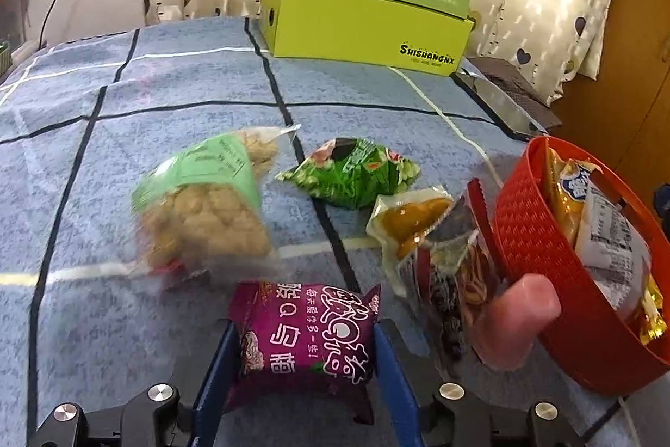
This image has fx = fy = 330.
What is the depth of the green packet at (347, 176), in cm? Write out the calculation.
Actual size ≈ 4.4 cm
Opposite edges: (336, 206), (362, 138)
Apparent size = √((362 - 336)² + (206 - 138)²) = 73 px
Distance from the camera = focal length · actual size / apparent size = 330 · 4.4 / 73 = 19.9 cm
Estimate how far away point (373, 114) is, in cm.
28.3
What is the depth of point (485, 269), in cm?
17.0
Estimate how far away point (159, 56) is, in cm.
32.4
